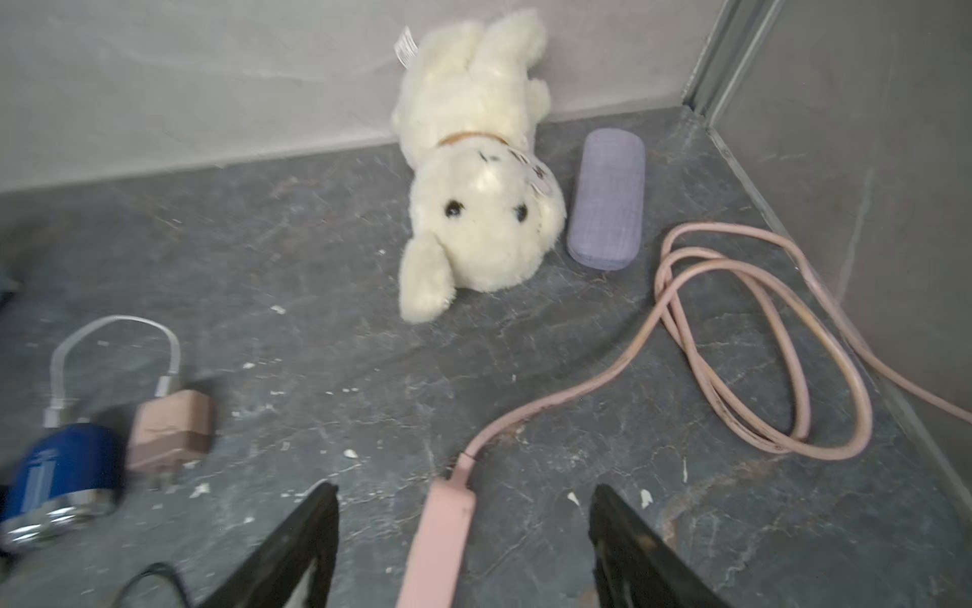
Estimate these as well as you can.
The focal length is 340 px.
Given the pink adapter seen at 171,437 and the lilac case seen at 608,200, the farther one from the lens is the lilac case.
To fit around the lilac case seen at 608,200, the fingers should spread 63 mm.
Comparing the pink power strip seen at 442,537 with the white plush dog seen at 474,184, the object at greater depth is the white plush dog.
